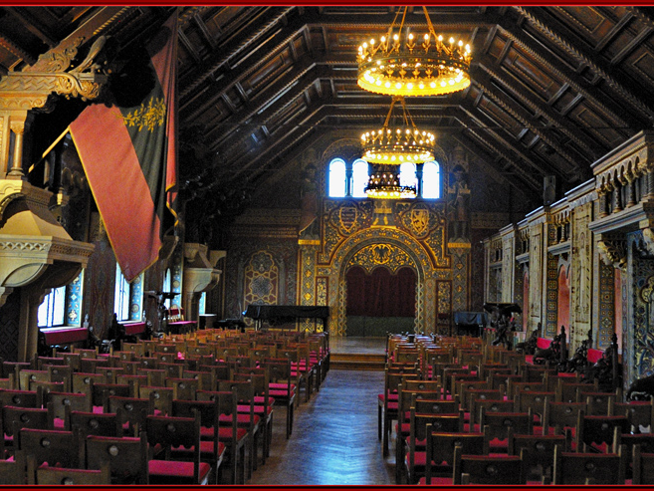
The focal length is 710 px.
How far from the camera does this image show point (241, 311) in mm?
25685

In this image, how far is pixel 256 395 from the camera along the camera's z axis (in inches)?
306

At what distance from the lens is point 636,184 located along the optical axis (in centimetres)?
1171

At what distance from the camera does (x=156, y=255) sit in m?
8.88

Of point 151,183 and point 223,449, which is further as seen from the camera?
point 151,183

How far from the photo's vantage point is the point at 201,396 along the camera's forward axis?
6199mm

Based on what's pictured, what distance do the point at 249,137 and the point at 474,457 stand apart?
18703mm

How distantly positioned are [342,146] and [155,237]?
17.7m

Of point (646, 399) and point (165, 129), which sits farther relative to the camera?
point (646, 399)

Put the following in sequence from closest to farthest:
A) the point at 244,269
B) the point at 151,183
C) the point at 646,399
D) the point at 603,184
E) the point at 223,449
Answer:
the point at 223,449 → the point at 151,183 → the point at 646,399 → the point at 603,184 → the point at 244,269

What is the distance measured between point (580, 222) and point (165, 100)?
1056 cm

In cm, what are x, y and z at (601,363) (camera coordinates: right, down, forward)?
(487, 208, 1250)

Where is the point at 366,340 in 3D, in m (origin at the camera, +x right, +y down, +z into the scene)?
(1.41, 3.35, 25.08)

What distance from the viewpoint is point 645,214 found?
10.7m

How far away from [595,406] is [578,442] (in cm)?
160

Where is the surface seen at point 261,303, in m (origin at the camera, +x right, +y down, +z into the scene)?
(-2.37, 2.09, 25.66)

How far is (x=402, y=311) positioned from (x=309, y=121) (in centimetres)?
842

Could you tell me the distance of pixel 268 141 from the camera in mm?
23043

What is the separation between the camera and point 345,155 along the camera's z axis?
25899mm

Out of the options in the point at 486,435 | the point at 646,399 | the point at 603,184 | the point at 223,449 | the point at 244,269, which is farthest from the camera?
the point at 244,269

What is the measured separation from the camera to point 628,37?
11.7m

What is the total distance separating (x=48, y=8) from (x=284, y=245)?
1675 cm

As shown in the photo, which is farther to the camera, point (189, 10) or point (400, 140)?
point (400, 140)
